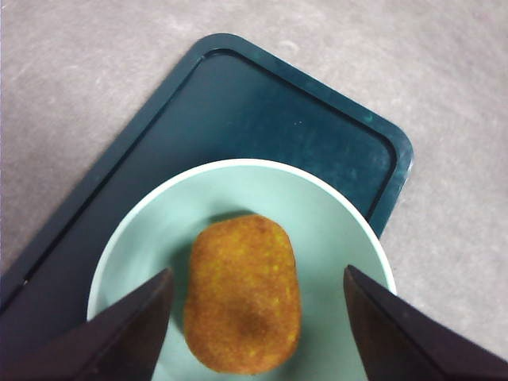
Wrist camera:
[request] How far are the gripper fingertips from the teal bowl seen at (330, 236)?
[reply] roughly 6.2 centimetres
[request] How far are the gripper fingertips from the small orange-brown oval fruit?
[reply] roughly 3.9 centimetres
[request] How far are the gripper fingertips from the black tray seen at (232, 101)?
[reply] roughly 14.6 centimetres
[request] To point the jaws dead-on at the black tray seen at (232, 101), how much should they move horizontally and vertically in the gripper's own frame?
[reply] 1.9 centimetres left, 4.3 centimetres up
